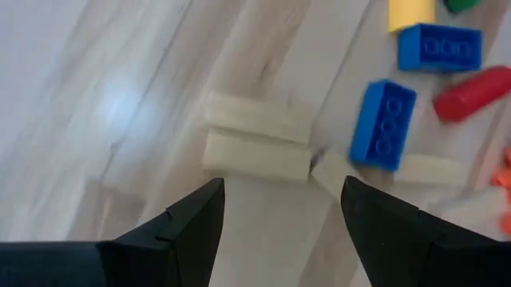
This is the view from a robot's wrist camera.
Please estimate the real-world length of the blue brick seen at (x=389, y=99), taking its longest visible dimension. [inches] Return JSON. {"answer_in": 2.5}
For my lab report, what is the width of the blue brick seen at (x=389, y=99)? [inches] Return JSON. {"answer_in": 1.5}
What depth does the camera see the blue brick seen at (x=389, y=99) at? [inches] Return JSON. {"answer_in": 7.6}
